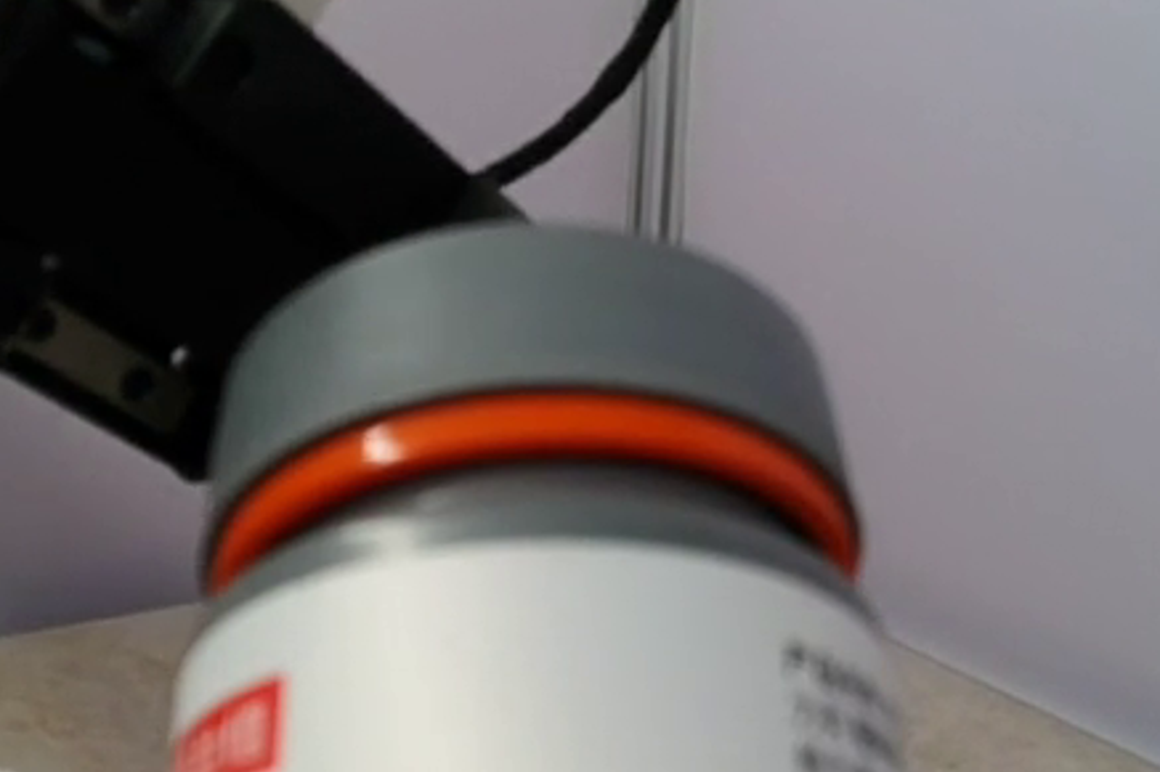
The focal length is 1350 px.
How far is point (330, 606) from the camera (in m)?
0.08
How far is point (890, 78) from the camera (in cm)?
81.4
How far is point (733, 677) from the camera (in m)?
0.07
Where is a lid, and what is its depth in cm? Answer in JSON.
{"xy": [508, 309], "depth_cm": 8.5}
